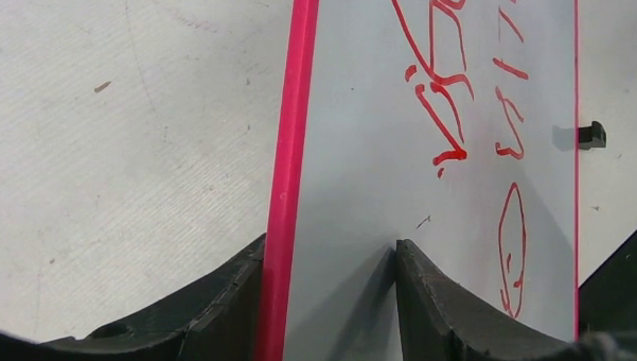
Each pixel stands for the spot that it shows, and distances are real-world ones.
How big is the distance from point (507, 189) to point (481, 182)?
0.030 m

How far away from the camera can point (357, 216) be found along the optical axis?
0.141 meters

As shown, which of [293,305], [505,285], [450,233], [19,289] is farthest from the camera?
[19,289]

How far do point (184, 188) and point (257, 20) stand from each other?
0.439 ft

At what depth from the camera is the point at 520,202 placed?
0.246 meters

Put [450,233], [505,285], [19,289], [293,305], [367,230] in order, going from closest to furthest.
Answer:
[293,305] → [367,230] → [450,233] → [505,285] → [19,289]

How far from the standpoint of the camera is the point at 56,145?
32.4 centimetres

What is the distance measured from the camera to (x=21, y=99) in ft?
1.068

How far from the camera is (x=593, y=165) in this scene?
36.1 centimetres

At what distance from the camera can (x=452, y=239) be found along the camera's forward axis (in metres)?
0.186

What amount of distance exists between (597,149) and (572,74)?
0.067 metres

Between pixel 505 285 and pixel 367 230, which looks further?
pixel 505 285

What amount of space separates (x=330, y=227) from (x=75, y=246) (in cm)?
25.2

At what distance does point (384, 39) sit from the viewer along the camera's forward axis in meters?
0.162

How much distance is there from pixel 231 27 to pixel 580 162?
11.61 inches

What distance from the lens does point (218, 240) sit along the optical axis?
1.075 ft

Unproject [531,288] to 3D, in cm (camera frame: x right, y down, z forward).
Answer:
(12.2, 6.1, 25.1)

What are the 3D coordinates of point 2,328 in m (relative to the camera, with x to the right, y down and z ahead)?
(-0.206, 0.097, 0.310)

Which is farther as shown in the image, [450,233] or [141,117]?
[141,117]

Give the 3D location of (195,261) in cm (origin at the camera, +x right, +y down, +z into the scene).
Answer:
(-8.5, 5.7, 32.4)

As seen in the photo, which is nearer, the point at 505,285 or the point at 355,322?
the point at 355,322

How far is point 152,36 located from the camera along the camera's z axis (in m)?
0.338

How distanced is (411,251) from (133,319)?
2.89 inches
